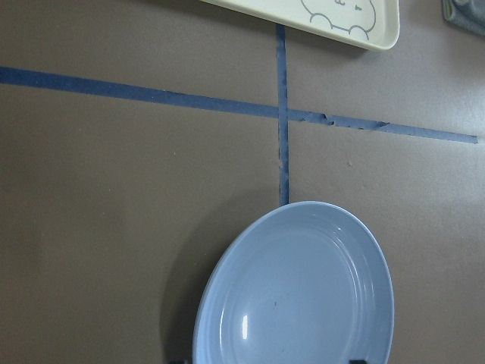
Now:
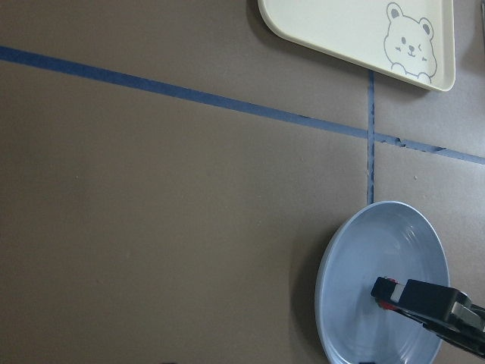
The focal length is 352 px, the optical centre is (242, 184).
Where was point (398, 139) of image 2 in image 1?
[323, 116]
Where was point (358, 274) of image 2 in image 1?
[268, 301]
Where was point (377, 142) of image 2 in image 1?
[292, 121]
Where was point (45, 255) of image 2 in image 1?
out of view
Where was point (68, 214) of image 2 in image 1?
out of view
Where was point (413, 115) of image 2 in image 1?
[344, 83]
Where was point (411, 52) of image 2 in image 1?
[340, 0]
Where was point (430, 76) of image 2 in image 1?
[366, 31]
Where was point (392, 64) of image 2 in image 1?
[311, 15]
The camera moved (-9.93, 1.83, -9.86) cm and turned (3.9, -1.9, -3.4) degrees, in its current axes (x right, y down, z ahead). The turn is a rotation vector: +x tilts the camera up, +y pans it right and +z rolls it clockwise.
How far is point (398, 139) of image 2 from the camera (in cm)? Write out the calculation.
Match in image 1: (323, 116)
Lens distortion: small
Corrected for the turn = (323, 116) rotated by (-3.9, 1.9, 3.4) degrees = (338, 145)
Shift in x = 338 - 398 = -60 px
Pixels from centre = 338 - 242 = 96 px
Depth = (focal length * move right - pixels from centre * move ahead) / shift = (352 * (-9.93) - 96 * (-9.86)) / (-60) = (-3495.36 - (-946.56)) / (-60) = -2548.8 / (-60) = 42.5 cm
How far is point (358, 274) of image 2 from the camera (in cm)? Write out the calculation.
Match in image 1: (268, 301)
Lens distortion: small
Corrected for the turn = (268, 301) rotated by (-3.9, 1.9, 3.4) degrees = (273, 330)
Shift in x = 273 - 358 = -85 px
Pixels from centre = 273 - 242 = 31 px
Depth = (focal length * move right - pixels from centre * move ahead) / shift = (352 * (-9.93) - 31 * (-9.86)) / (-85) = (-3495.36 - (-305.66)) / (-85) = -3189.7 / (-85) = 37.5 cm
